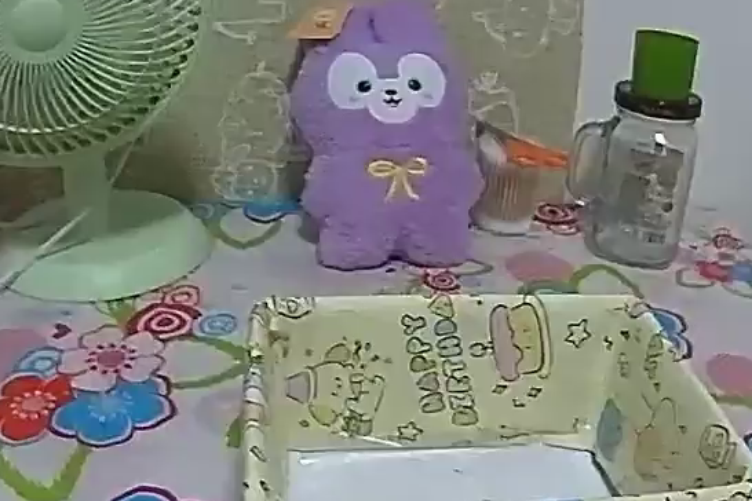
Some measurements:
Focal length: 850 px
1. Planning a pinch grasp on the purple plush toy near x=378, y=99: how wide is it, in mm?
126mm.
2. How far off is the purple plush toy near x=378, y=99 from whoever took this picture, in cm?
62.3cm.
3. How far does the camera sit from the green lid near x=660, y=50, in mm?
583mm.
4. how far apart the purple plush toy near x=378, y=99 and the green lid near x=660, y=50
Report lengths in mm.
221mm.
